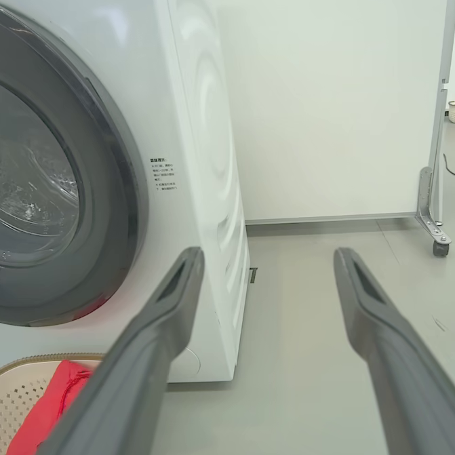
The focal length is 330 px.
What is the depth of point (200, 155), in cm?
50.6
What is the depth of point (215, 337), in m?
0.600
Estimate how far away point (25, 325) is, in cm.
55.2
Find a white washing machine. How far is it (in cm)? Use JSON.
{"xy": [28, 148], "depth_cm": 47.0}
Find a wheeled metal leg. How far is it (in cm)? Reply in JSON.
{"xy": [426, 180], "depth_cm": 105.6}
